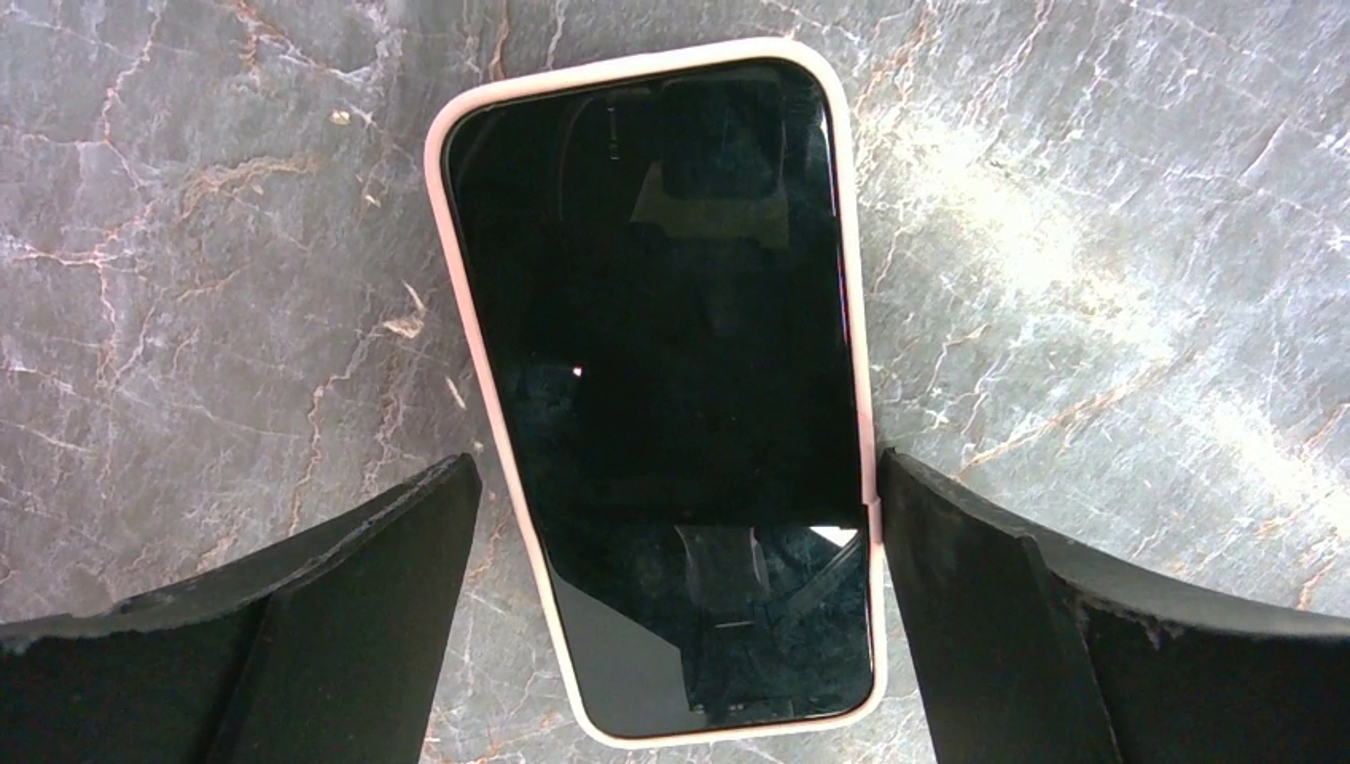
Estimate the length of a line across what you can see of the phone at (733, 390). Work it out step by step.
Physical size ≈ 7.8 cm
Edges: (489, 418), (867, 375)
Apparent size = sqrt((867 - 489)^2 + (418 - 375)^2) = 380 px
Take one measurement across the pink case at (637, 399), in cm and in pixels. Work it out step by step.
Physical size ≈ 7.8 cm
Edges: (489, 416), (868, 375)
Apparent size = sqrt((868 - 489)^2 + (416 - 375)^2) = 381 px
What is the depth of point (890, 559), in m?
0.140
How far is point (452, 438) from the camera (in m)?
0.155
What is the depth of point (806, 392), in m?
0.141
